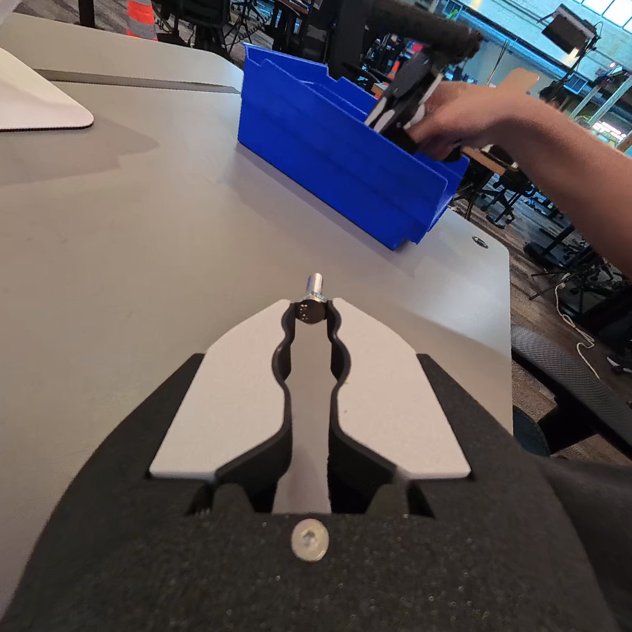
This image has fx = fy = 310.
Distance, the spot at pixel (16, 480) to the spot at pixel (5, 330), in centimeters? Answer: approx. 7.8 centimeters
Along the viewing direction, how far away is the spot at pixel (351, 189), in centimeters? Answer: approx. 38.4 centimeters
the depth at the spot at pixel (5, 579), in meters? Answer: approx. 0.104 meters
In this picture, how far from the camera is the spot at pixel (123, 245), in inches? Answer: approx. 8.9 inches
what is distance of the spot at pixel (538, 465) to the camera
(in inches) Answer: approx. 10.4 inches
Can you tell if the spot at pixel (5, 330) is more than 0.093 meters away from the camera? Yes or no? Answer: yes
